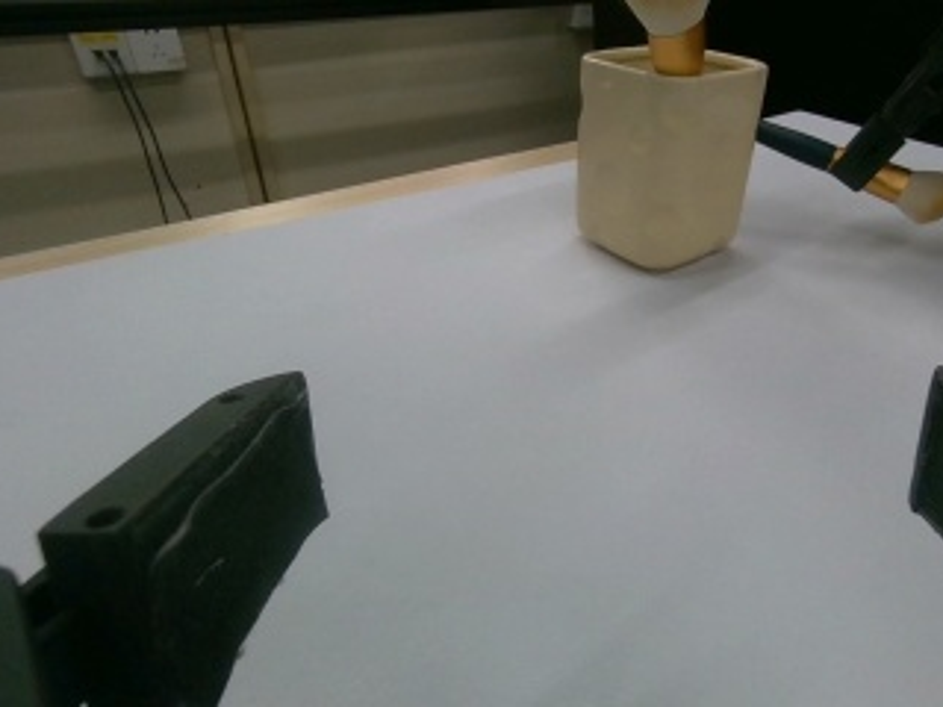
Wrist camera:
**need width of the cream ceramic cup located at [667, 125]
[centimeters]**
about 9.9 centimeters

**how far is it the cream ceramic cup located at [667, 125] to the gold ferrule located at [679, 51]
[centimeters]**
about 3.4 centimeters

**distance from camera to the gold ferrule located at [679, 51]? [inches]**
about 11.9 inches

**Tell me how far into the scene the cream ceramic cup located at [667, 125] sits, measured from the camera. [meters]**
about 0.321 meters

